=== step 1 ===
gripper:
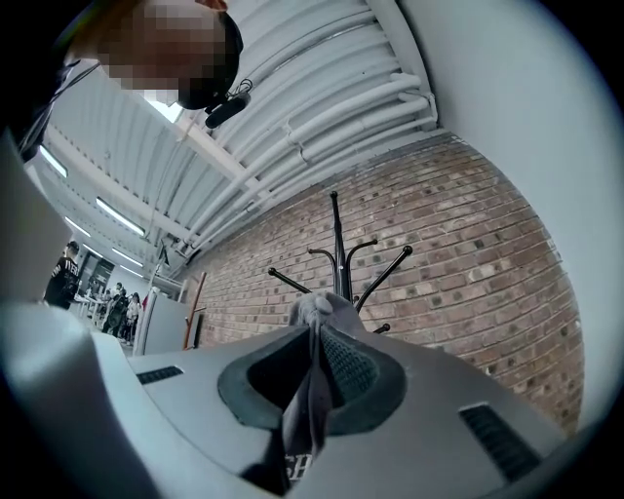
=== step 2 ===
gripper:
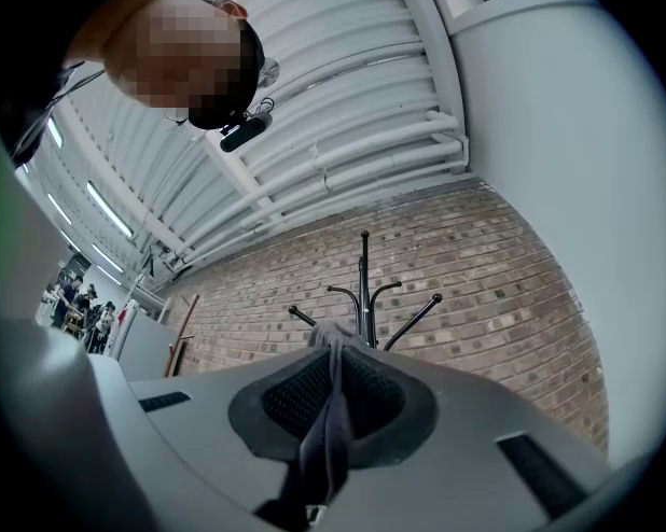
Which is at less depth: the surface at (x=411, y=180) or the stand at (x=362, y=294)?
stand at (x=362, y=294)
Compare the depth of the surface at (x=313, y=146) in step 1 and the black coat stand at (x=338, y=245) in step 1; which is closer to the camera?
black coat stand at (x=338, y=245) in step 1
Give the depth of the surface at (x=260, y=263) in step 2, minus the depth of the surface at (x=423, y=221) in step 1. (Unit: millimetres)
755
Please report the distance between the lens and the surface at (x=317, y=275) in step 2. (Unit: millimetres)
974
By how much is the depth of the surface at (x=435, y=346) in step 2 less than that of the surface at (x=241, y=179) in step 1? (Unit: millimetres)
657
